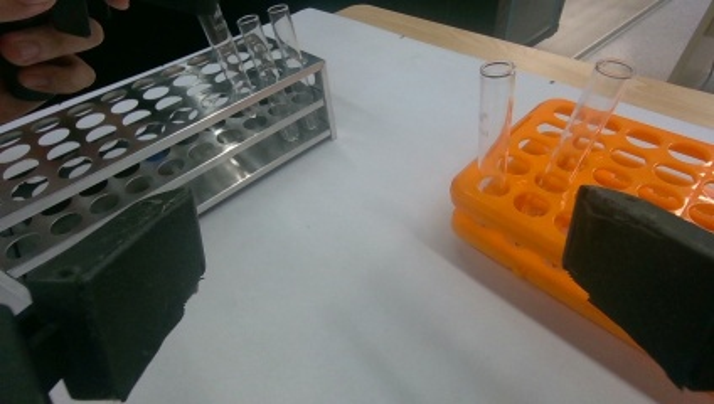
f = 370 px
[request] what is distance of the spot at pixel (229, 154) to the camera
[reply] ~26.4 cm
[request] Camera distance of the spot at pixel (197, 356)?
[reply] ~20.1 cm
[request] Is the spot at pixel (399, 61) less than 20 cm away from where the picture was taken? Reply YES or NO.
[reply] NO
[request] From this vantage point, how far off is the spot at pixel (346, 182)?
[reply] ~28.8 cm
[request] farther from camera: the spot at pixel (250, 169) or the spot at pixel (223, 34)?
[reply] The spot at pixel (250, 169)
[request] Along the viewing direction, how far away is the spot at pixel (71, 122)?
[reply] ~24.7 cm
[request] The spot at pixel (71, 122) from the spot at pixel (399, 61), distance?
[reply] ~32.0 cm
